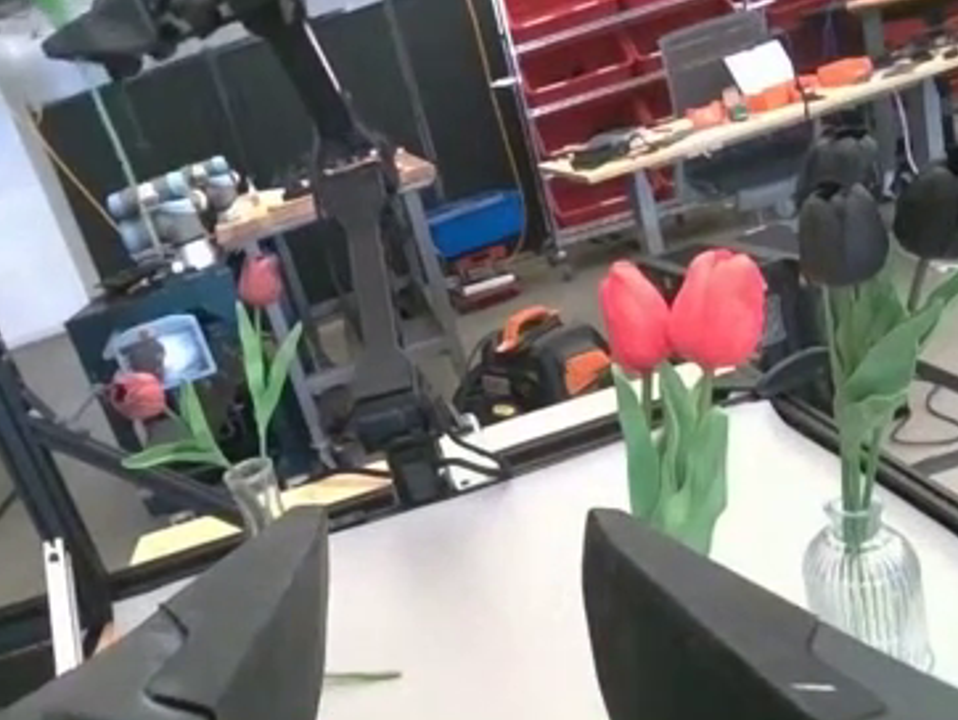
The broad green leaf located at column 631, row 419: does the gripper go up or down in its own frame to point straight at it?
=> down
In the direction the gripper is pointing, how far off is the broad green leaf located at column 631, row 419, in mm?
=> 239 mm
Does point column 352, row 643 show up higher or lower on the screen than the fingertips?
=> lower
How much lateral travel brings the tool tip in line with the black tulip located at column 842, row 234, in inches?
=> 7.2 in to the right
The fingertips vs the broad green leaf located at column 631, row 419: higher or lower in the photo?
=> lower
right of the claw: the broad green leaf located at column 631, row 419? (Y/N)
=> Y
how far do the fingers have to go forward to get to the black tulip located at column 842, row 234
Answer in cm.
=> 26.2 cm
